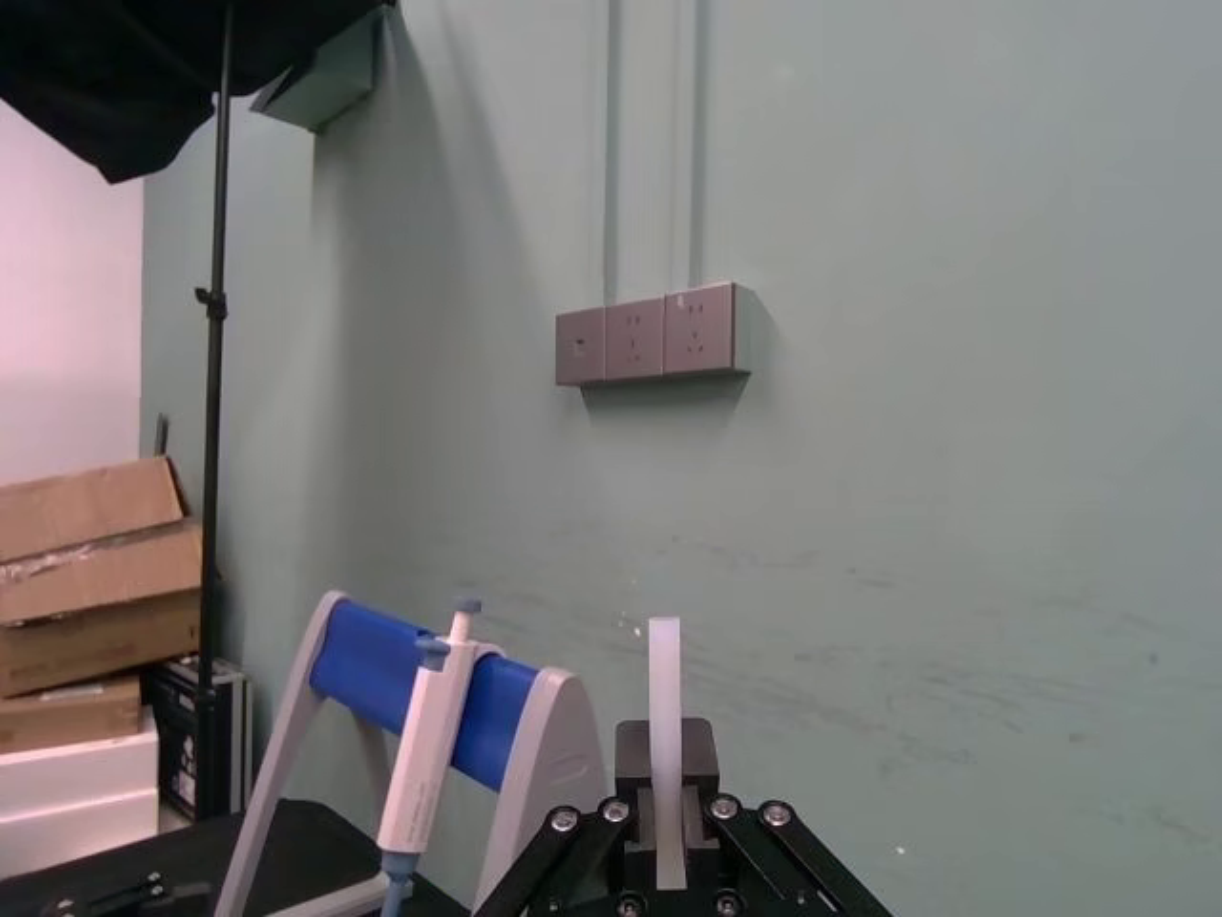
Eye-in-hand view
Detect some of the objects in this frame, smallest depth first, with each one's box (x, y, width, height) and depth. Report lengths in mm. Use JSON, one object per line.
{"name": "white pipette", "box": [378, 600, 103, 317], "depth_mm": 436}
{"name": "black cloth", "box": [0, 800, 468, 117], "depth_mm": 722}
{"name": "wall power socket", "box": [556, 283, 198, 103], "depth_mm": 756}
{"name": "black cloth", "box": [0, 0, 384, 181], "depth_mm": 1034}
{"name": "white box", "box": [0, 787, 158, 92], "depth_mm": 1414}
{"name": "white box", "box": [0, 707, 158, 116], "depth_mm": 1440}
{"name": "cardboard box", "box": [0, 676, 141, 79], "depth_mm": 1489}
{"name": "cardboard box", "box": [0, 458, 200, 239], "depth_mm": 1545}

